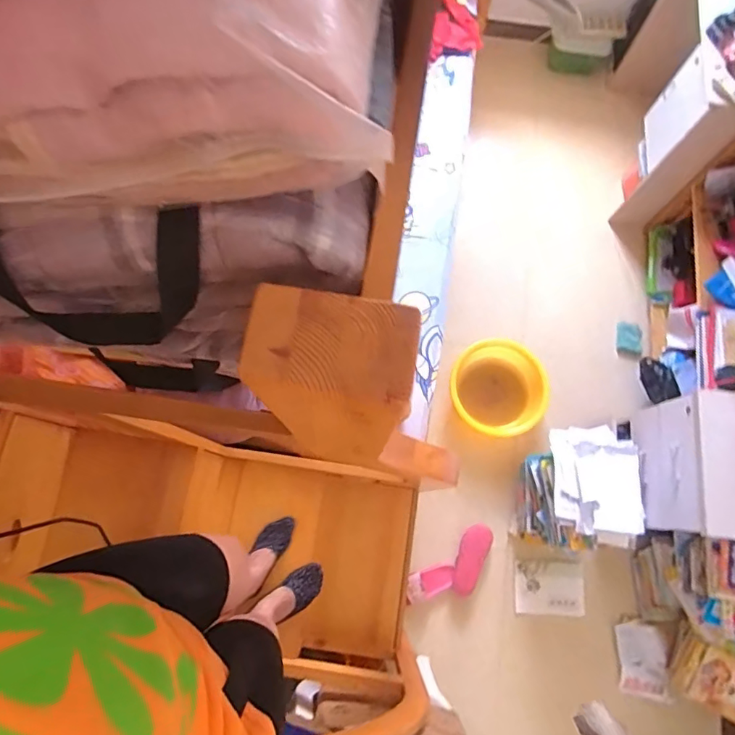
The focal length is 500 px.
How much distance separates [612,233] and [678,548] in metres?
1.450

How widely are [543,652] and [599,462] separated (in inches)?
26.32

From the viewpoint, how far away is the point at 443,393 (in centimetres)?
193.6

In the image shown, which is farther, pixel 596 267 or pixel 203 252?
pixel 596 267

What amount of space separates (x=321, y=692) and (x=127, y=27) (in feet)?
4.634

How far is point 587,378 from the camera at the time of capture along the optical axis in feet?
7.004

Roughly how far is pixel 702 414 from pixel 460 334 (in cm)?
124.2

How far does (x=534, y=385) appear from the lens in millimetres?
1863

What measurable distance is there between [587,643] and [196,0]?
2.182 m

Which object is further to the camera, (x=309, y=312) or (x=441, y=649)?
(x=441, y=649)

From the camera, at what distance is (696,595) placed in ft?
5.178

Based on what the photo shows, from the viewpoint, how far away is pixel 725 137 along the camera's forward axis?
169.3 centimetres

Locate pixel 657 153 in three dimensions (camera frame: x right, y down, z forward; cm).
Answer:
(109.1, -80.7, 187.7)

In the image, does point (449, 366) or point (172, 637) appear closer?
point (172, 637)

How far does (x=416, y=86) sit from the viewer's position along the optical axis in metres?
0.409

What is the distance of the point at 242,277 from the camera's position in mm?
403

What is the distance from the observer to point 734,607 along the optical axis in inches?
58.65

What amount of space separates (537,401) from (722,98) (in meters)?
1.135

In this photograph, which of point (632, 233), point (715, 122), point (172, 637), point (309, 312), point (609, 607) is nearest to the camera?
point (309, 312)

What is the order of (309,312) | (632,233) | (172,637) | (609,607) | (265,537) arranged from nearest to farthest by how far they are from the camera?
(309,312) → (172,637) → (265,537) → (609,607) → (632,233)

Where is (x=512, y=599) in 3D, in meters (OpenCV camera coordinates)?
(0.525, 0.839, 1.799)

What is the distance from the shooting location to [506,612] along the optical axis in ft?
5.944

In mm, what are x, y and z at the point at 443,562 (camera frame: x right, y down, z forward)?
(270, 688, 1762)
